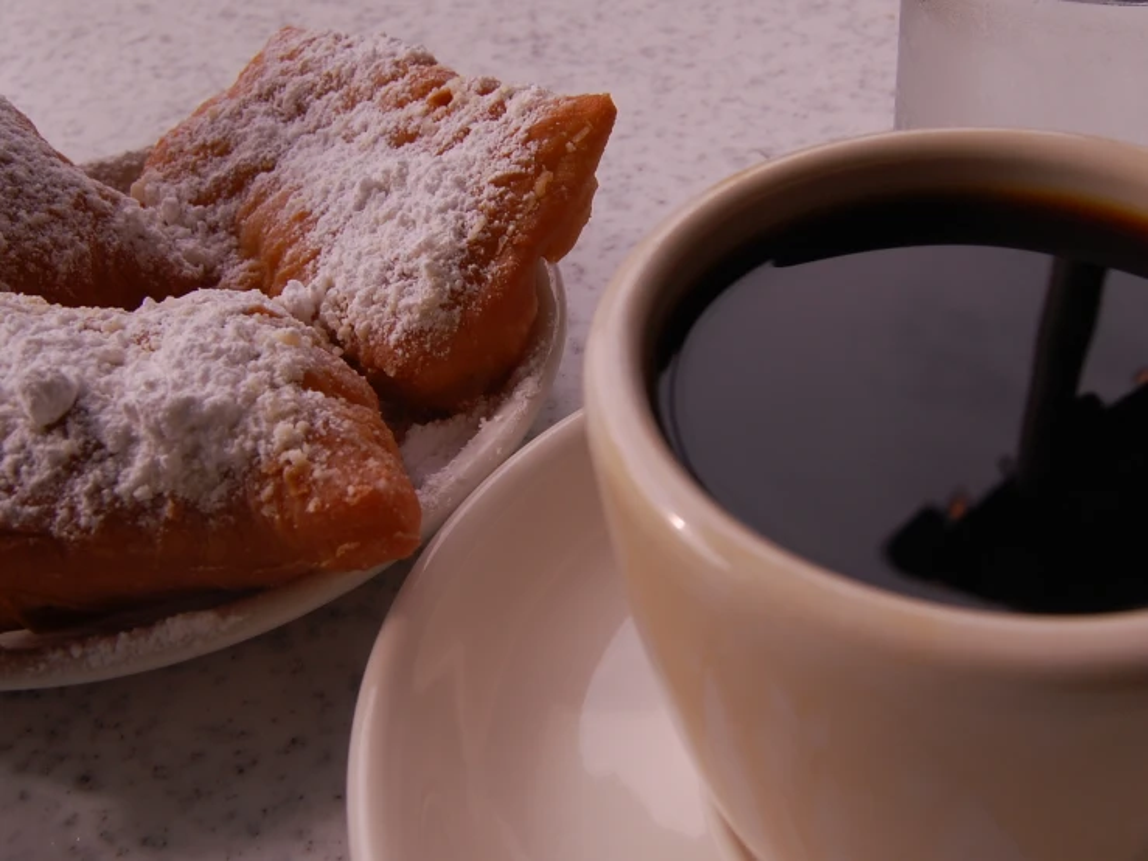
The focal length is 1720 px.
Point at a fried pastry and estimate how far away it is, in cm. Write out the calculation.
Location: (384, 201)
Edge pixels: (165, 135), (566, 252)
Size in pixels = sqrt((566 - 165)**2 + (252 - 135)**2) = 418 px
Actual size ~ 8.0 cm
Distance from the camera = focal length * actual size / size in pixels = 1720 * 8.0 / 418 = 32.9 cm
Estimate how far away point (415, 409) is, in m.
0.321
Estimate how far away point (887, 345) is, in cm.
23.6
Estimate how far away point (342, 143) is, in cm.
34.6
